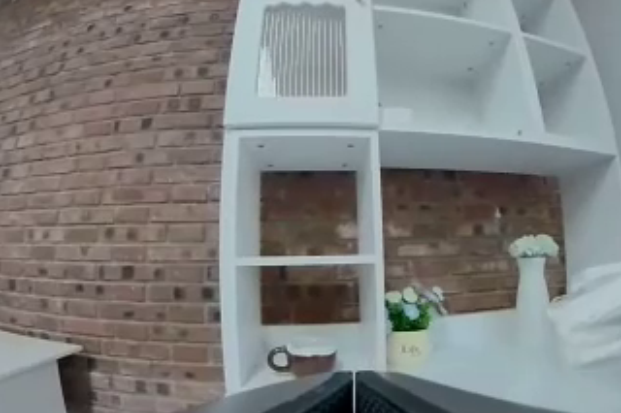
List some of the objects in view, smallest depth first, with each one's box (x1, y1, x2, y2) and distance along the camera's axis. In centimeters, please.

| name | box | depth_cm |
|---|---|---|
| brown mug | [266, 345, 336, 376] | 51.4 |
| white vase | [388, 330, 431, 374] | 63.1 |
| white vase | [516, 256, 549, 345] | 69.5 |

